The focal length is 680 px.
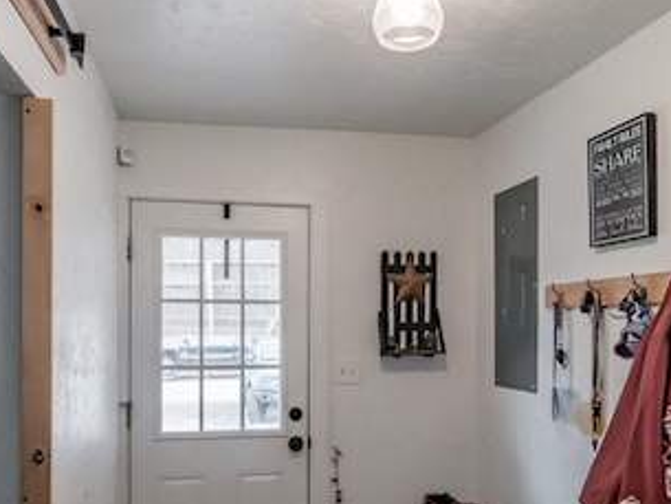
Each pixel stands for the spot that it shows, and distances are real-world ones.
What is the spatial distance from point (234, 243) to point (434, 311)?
99 cm

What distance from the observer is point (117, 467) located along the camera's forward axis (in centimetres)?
291

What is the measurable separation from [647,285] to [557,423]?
2.40ft

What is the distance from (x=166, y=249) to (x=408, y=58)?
4.62 feet

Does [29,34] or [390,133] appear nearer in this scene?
[29,34]

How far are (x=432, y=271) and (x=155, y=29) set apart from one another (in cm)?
161

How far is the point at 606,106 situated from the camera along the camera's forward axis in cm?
224

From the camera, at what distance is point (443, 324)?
3.23 metres

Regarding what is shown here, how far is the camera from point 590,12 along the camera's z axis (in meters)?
1.97

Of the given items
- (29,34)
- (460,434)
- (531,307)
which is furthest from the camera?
(460,434)

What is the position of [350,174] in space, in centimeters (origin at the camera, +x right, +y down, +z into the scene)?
(8, -35, 323)

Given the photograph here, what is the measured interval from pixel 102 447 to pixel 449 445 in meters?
1.57

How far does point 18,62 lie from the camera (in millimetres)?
1643

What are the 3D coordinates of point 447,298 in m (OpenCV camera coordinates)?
(0.55, 0.23, 3.24)

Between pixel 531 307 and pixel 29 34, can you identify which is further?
pixel 531 307

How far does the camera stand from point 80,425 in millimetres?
2133

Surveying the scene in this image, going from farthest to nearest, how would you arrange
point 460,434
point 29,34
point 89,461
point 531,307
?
point 460,434, point 531,307, point 89,461, point 29,34

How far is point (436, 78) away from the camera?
2543 millimetres

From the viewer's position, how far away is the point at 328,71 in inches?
97.9

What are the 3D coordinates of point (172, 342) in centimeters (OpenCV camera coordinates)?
(-72, 41, 307)

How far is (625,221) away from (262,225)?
5.43 ft

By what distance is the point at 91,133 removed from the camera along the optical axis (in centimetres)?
245

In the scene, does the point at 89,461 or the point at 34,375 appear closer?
the point at 34,375
